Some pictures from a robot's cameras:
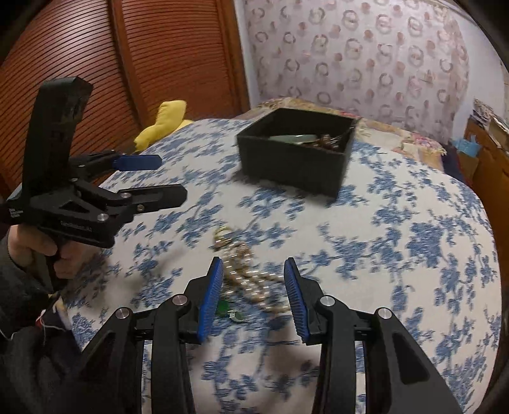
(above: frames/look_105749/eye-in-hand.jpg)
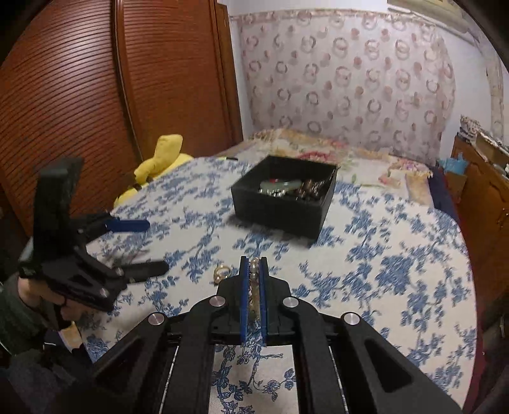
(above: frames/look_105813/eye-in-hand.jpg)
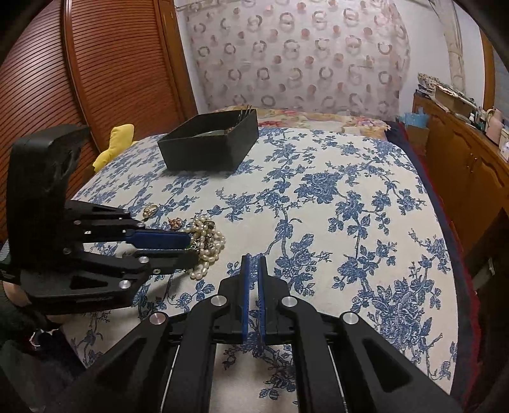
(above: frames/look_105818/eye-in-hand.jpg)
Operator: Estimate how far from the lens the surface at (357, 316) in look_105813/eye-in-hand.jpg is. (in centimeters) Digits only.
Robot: 6.4
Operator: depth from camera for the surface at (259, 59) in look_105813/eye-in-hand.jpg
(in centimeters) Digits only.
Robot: 167.7
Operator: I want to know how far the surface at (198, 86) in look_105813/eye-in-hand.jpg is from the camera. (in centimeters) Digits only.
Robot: 98.5
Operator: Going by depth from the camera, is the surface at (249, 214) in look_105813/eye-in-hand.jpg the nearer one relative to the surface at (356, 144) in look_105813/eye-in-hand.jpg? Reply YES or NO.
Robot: YES
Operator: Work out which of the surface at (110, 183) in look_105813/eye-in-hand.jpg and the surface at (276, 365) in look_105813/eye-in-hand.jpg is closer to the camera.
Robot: surface at (276, 365) in look_105813/eye-in-hand.jpg
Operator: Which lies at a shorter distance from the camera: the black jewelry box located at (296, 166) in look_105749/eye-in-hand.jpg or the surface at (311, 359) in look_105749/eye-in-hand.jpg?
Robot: surface at (311, 359) in look_105749/eye-in-hand.jpg
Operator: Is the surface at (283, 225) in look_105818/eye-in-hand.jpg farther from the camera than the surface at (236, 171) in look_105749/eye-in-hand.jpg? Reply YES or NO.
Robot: NO
